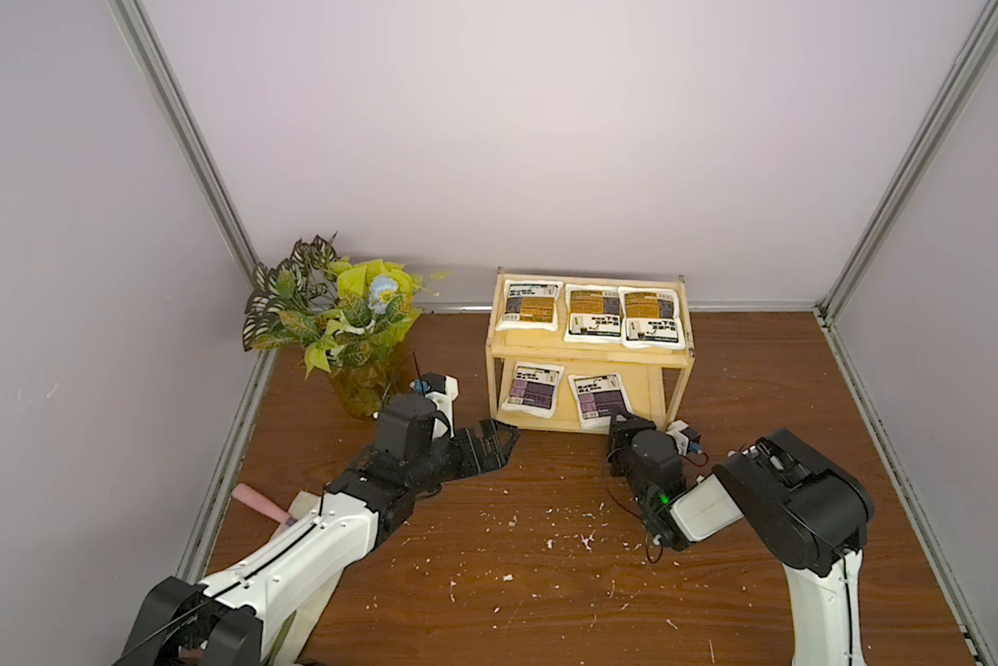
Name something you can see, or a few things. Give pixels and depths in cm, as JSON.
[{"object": "amber transparent plastic vase", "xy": [366, 378], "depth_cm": 107.9}, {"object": "artificial green leafy plant", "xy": [325, 305], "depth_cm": 100.7}]
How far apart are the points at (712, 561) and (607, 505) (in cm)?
17.8
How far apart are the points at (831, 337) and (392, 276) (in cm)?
93.0
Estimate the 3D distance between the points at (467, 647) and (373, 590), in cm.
16.5
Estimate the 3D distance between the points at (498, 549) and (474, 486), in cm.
12.0
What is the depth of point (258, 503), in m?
0.94
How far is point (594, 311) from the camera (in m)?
0.92
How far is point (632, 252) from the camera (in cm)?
115.3
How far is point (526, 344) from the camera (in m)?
0.90
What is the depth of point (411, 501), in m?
0.67
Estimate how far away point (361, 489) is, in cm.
63.5
